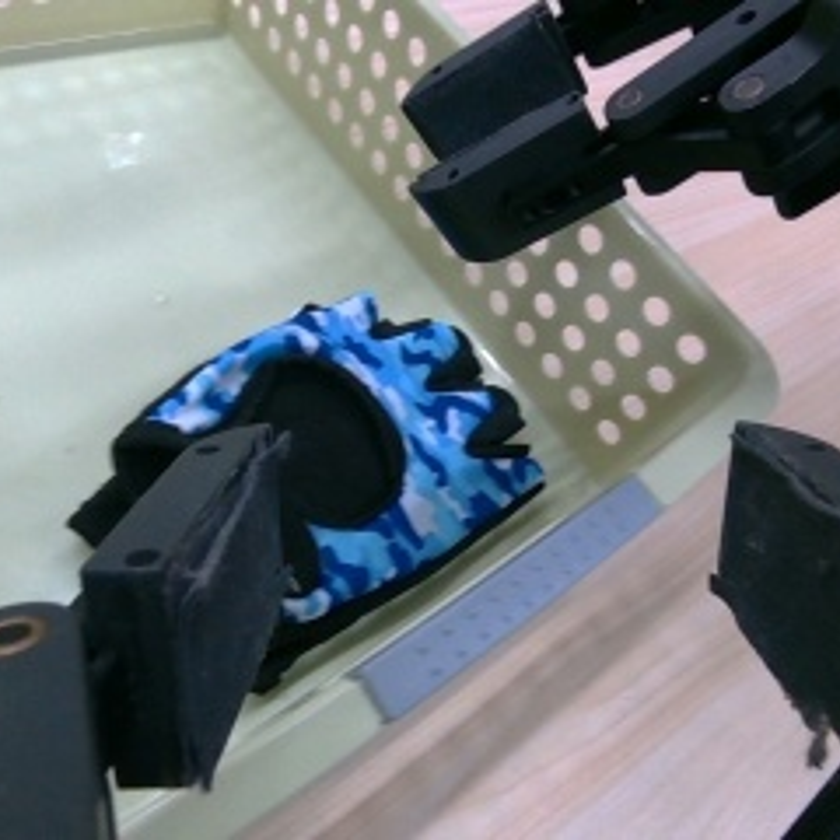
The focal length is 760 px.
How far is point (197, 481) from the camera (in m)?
0.083
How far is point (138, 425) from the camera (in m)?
0.183
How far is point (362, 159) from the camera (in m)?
0.297
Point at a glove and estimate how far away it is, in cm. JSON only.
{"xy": [404, 474], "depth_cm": 21.9}
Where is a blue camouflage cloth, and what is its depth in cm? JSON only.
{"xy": [456, 495], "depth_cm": 22.7}
